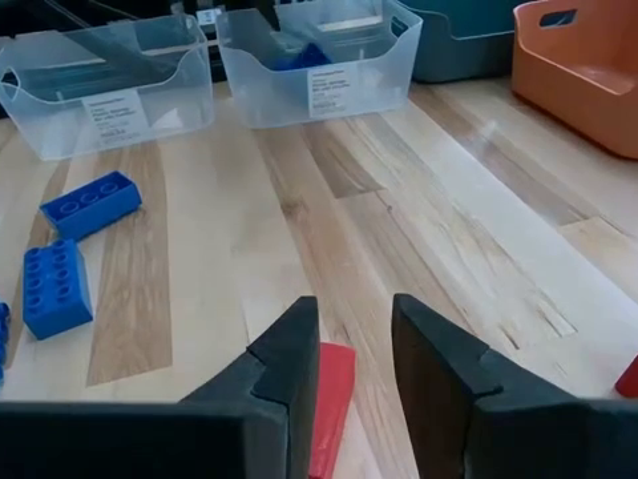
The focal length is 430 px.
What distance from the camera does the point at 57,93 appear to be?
1.600 feet

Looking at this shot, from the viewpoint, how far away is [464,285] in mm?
267

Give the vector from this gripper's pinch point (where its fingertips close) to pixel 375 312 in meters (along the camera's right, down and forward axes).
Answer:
(0.025, 0.023, 0.146)

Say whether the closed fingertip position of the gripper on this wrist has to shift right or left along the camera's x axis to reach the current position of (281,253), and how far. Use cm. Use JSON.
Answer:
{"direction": "left", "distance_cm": 3.5}

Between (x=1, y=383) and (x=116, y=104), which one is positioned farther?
(x=116, y=104)

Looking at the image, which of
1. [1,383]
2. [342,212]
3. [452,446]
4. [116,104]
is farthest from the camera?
[116,104]

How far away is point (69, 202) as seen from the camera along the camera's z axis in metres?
0.315

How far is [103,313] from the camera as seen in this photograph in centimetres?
26.6

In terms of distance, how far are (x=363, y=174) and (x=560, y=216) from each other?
15.0 centimetres

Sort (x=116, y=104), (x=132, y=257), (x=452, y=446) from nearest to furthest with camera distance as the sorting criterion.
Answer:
(x=452, y=446)
(x=132, y=257)
(x=116, y=104)

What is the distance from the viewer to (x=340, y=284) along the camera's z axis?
0.273m

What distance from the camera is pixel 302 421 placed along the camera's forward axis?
77 mm

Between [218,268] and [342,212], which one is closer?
[218,268]

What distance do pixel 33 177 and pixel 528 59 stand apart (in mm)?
481

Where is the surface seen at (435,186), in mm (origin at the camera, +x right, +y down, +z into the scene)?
(92, -42, 347)

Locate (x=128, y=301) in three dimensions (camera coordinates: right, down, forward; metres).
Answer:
(-0.121, 0.039, 0.272)

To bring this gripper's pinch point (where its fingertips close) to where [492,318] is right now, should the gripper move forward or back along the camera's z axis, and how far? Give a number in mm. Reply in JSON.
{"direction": "forward", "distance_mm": 138}

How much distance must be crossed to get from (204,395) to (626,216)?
0.341 meters

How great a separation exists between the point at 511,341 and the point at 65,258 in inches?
10.73

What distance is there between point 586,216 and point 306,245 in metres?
0.200

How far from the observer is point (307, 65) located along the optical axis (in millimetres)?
492

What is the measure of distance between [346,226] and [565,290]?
0.475 ft

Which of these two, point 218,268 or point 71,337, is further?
point 218,268

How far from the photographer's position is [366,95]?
43.3 cm

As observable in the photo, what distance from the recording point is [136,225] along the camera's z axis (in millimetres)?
330

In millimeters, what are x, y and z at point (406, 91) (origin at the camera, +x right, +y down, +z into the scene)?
(89, -152, 447)

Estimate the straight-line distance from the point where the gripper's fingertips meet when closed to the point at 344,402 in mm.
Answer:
96
